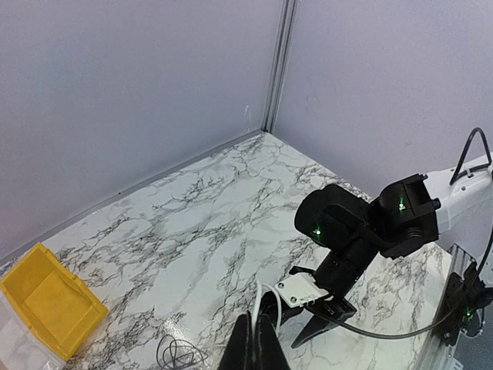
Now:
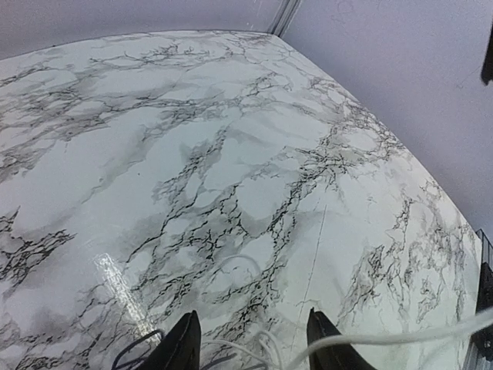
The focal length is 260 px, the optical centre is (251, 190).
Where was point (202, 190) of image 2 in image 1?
[239, 280]
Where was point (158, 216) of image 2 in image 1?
[221, 297]
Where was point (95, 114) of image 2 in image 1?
[173, 248]
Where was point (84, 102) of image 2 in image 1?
[164, 241]
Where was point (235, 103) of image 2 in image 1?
[247, 219]
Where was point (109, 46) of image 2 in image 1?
[160, 192]
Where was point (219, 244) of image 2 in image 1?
[251, 304]
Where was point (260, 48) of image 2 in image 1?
[257, 156]
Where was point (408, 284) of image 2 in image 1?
[365, 305]
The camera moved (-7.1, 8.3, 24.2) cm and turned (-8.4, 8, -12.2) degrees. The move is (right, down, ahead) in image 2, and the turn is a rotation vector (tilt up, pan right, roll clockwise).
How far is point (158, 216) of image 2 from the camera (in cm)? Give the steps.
Match in image 1: (221, 297)
Lens distortion: too large to triangulate
Depth ≈ 19.7 cm
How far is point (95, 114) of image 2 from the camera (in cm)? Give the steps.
Match in image 1: (173, 248)
Lens distortion: too large to triangulate
Depth ≈ 23.1 cm
